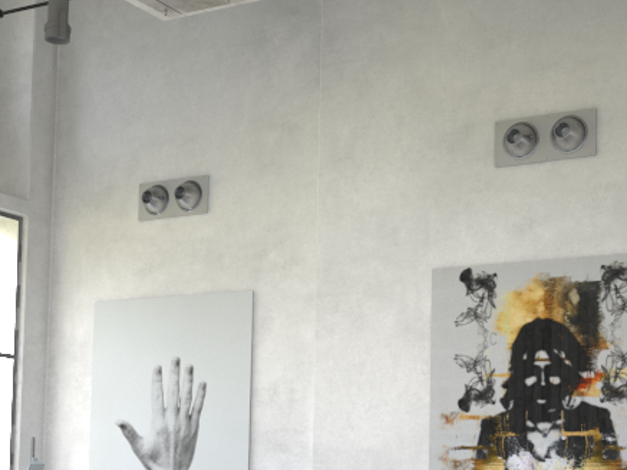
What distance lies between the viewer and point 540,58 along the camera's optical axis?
12673 mm

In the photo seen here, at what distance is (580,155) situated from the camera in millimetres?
12234

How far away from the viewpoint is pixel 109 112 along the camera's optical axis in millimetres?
16027

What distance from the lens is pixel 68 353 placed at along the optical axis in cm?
1570

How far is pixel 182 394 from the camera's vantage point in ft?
48.0

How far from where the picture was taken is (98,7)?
53.9 ft

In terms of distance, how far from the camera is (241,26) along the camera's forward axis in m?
15.2

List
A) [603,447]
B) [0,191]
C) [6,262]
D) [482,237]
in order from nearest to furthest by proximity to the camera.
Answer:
1. [603,447]
2. [482,237]
3. [0,191]
4. [6,262]

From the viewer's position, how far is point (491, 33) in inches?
512

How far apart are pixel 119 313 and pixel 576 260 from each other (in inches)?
233

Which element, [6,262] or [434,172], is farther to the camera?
[6,262]

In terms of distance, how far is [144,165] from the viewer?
614 inches

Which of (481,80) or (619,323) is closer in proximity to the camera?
(619,323)

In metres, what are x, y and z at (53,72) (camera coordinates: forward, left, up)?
(16.54, 3.33, 2.06)

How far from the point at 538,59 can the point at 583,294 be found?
240cm

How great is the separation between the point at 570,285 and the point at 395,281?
1878 mm

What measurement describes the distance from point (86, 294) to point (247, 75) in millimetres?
3366

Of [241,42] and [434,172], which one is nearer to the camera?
[434,172]

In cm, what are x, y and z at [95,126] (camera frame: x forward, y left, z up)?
(1612, 274, 134)

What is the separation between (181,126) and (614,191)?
563 cm

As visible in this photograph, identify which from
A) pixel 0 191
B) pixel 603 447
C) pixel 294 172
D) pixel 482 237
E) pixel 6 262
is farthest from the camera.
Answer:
pixel 6 262

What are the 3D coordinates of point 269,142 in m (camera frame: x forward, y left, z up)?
(14.70, 0.51, 1.04)

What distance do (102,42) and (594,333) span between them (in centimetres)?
769
